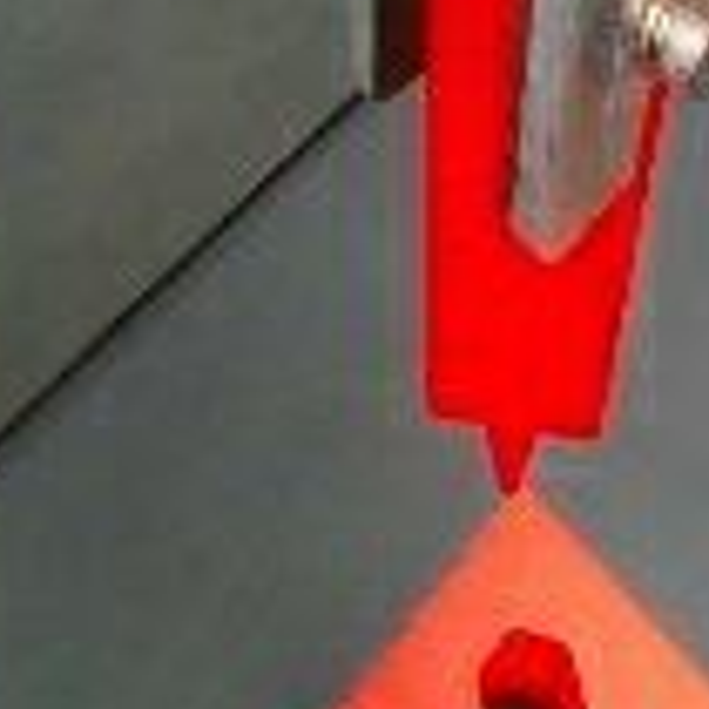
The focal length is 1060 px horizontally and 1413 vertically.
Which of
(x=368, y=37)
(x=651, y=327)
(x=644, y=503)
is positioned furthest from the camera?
(x=651, y=327)

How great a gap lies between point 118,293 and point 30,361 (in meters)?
0.04

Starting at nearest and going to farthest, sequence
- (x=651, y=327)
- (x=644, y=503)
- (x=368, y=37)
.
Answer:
(x=368, y=37)
(x=644, y=503)
(x=651, y=327)

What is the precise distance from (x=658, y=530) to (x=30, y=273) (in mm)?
267

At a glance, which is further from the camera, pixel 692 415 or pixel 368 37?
pixel 692 415

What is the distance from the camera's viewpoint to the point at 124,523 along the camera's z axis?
0.43 meters

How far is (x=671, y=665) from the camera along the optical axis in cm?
34.4

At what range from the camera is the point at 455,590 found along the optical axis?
35.8 centimetres

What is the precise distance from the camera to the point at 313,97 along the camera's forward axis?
50.7cm

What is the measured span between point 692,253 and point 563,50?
14.87 inches

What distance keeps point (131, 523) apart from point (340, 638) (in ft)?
0.30

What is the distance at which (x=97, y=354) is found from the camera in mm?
463

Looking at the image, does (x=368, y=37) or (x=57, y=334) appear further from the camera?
(x=57, y=334)

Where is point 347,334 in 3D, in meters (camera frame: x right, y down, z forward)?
(-0.002, -0.007, 0.464)

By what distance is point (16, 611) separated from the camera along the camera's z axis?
41.2 centimetres

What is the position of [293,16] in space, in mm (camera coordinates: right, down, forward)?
(-28, -119, 496)

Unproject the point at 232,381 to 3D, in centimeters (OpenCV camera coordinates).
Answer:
(-5.1, 0.8, 45.4)

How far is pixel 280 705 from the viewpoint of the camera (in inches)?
15.49

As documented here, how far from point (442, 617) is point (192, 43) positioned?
0.23m

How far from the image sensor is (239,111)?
486 millimetres

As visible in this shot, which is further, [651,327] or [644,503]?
[651,327]

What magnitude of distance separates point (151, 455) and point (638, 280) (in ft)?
0.73

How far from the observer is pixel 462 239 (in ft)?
0.56
